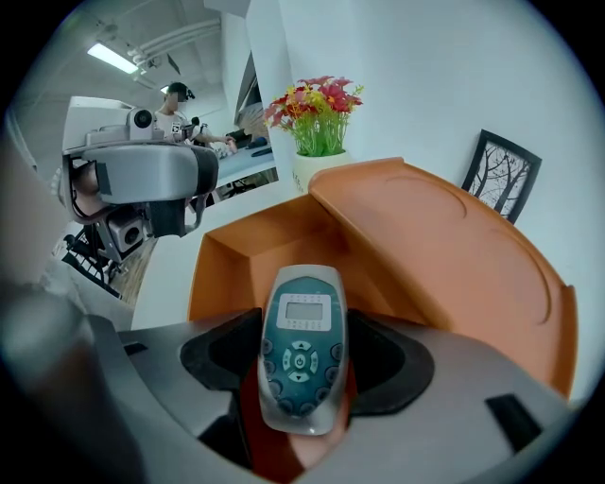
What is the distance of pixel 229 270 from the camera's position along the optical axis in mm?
149

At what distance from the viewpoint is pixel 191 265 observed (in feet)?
0.660

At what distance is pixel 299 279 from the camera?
0.324ft

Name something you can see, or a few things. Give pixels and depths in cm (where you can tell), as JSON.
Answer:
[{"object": "orange container", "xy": [454, 256]}, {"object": "remote", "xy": [301, 332], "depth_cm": 7.8}]

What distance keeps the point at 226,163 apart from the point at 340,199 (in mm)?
1157

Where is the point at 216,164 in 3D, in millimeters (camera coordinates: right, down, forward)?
(-45, -39, 61)

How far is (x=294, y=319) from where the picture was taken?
0.273 ft

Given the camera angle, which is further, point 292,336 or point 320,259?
point 320,259

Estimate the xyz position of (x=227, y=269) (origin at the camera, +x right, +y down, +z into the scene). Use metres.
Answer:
(-0.085, 0.032, 0.145)

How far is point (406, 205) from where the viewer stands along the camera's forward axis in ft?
0.338

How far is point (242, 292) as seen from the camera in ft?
0.449

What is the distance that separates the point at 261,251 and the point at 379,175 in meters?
0.165

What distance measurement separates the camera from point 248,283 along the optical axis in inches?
5.65

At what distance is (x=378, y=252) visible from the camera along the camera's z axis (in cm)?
8.0

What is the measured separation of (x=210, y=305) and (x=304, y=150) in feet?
0.795

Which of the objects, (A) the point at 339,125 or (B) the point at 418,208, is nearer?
(B) the point at 418,208

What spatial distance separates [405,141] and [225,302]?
44.6cm

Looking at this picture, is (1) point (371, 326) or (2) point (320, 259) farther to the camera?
(2) point (320, 259)
